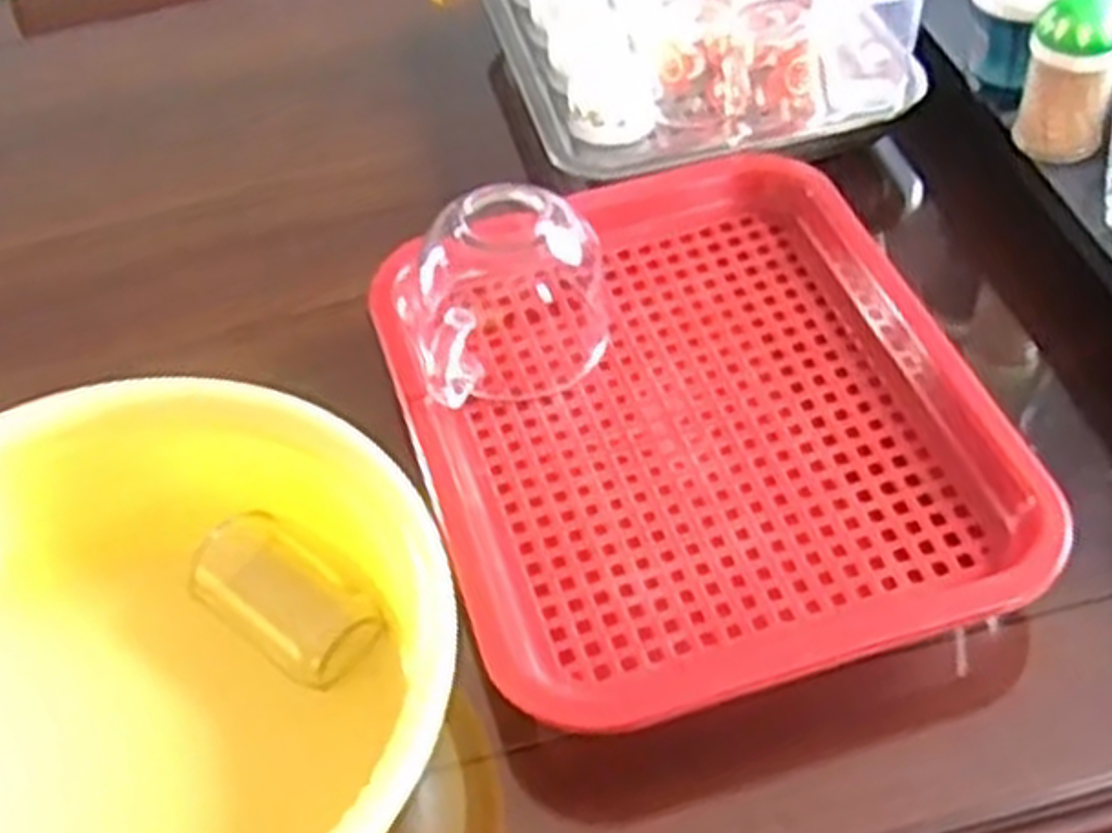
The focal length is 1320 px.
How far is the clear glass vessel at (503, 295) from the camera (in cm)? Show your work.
Endpoints: (503, 183), (502, 401)
True span ≈ 11.5 cm
Span in pixels = √((503 - 502)² + (401 - 183)²) = 218 px
Distance from the camera = focal length · true span / span in pixels = 1320 · 11.5 / 218 = 69.6 cm
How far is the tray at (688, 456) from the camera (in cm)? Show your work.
Endpoints: (469, 634), (1044, 464)
True span ≈ 30.5 cm
Span in pixels = √((1044 - 469)² + (634 - 464)²) = 600 px
Distance from the camera = focal length · true span / span in pixels = 1320 · 30.5 / 600 = 67.1 cm
